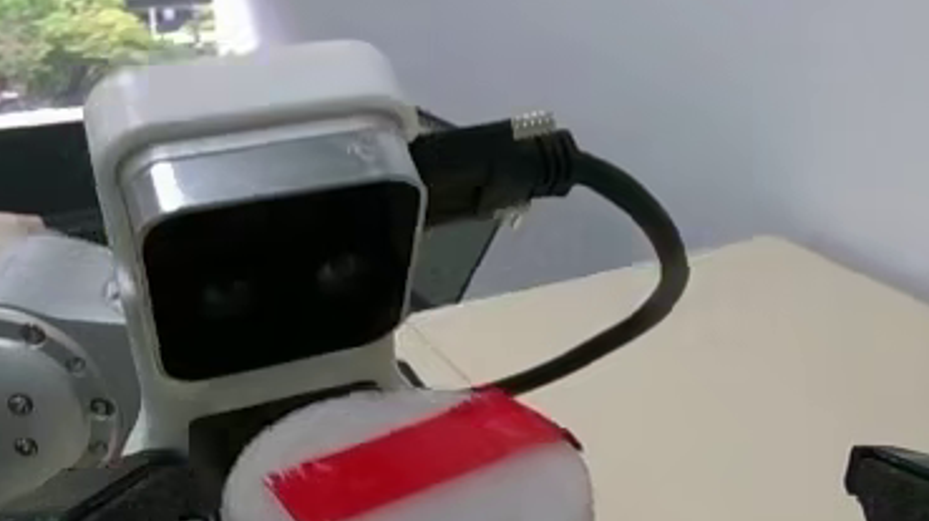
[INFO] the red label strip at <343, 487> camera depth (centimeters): 9.7
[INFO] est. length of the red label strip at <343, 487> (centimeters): 2.8
